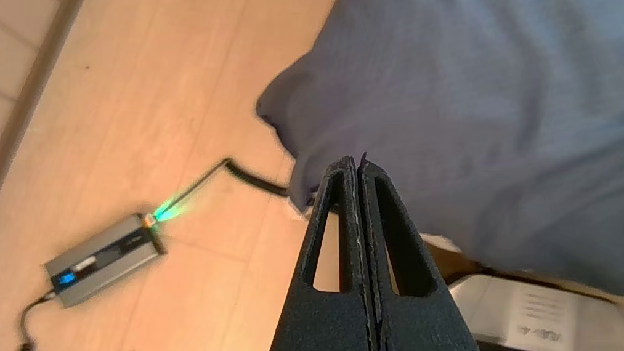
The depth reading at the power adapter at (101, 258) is 94.8 cm.
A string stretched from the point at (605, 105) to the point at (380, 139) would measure 17.3 cm.
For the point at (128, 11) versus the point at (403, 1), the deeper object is the point at (128, 11).
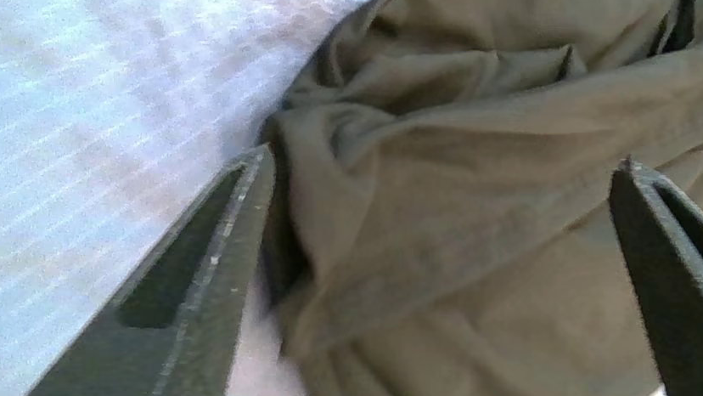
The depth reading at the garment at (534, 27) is 27.2 cm.
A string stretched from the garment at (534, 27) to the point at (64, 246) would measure 22.9 cm.
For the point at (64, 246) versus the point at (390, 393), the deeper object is the point at (390, 393).
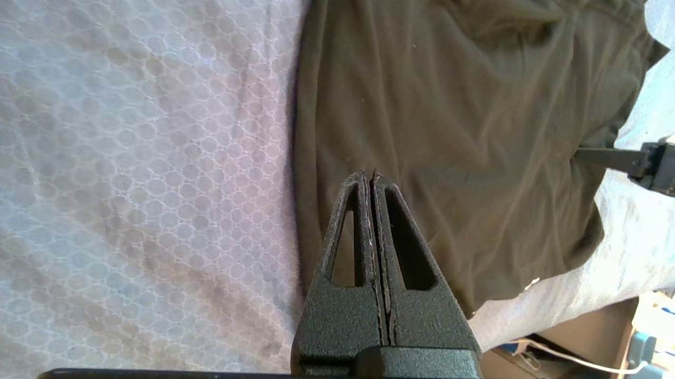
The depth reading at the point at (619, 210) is 53.8 cm.
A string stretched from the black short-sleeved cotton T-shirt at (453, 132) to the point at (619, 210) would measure 48.4 cm.
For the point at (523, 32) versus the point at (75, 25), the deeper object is the point at (523, 32).
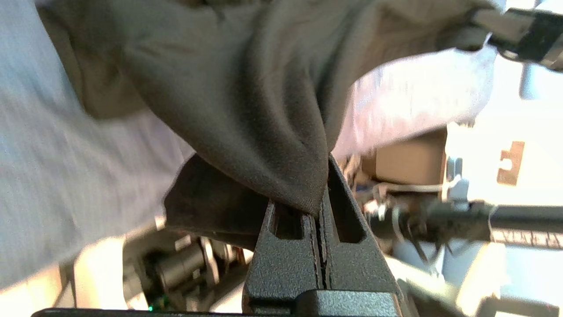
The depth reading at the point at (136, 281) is 63.0 cm.
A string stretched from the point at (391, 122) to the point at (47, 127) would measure 61.9 cm.
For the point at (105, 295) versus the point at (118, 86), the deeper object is the point at (105, 295).
